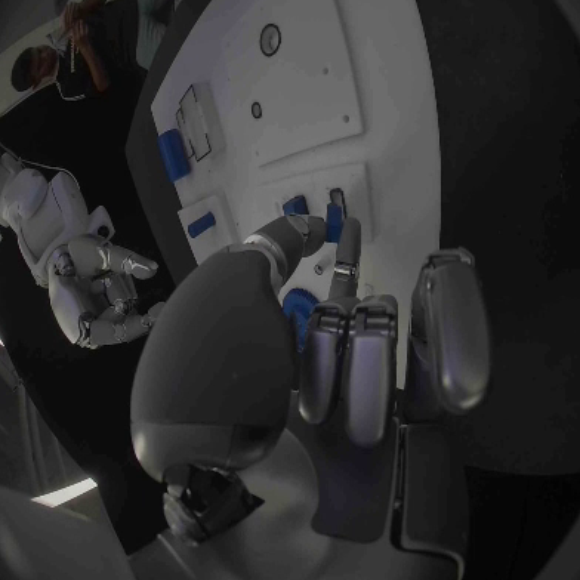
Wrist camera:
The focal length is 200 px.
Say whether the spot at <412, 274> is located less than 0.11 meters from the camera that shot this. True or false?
False.
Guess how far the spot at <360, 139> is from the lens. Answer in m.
0.119
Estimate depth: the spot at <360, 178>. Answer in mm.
125
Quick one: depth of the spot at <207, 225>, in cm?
24.2
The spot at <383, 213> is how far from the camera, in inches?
5.3
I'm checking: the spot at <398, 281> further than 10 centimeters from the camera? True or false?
True.
